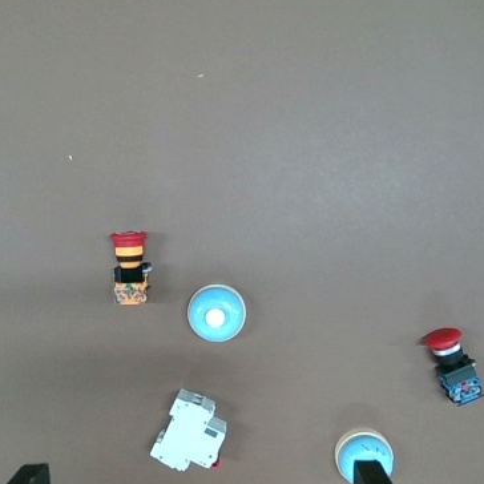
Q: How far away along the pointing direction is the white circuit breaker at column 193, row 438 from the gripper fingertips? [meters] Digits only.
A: 0.381
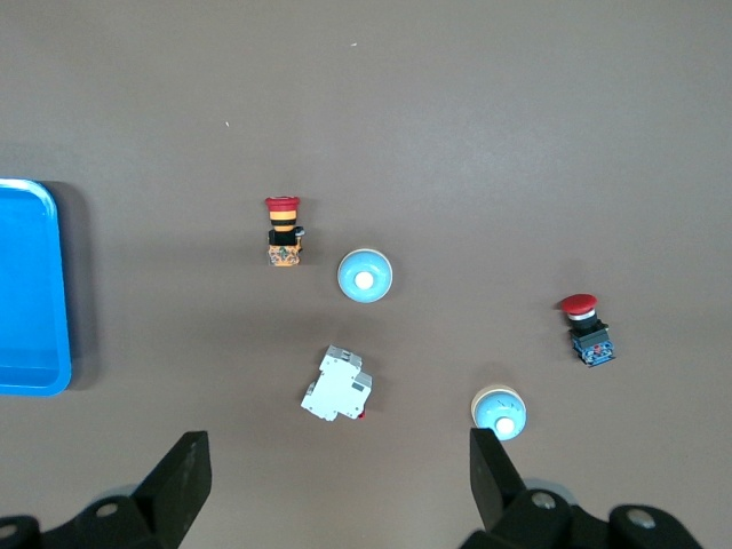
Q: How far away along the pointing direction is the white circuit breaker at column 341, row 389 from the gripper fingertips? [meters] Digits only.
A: 0.343
